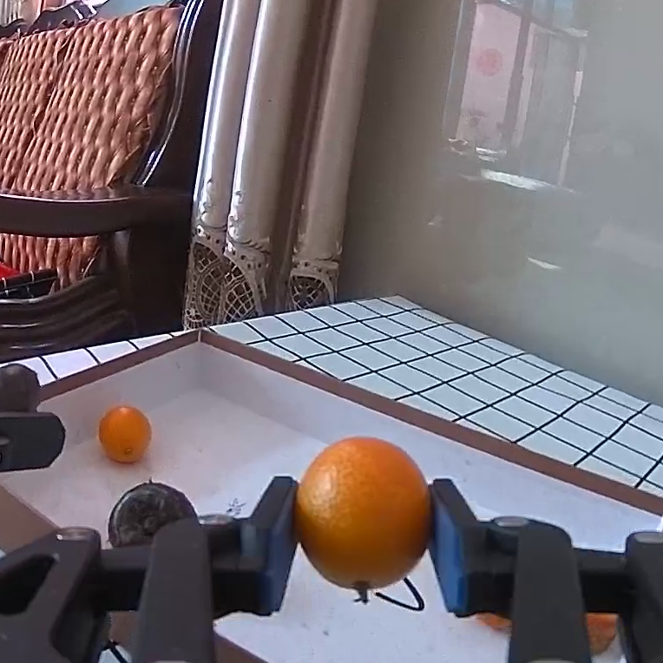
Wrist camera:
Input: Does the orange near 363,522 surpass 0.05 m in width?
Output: No.
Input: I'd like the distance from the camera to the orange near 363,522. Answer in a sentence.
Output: The distance from the camera to the orange near 363,522 is 12.4 cm.
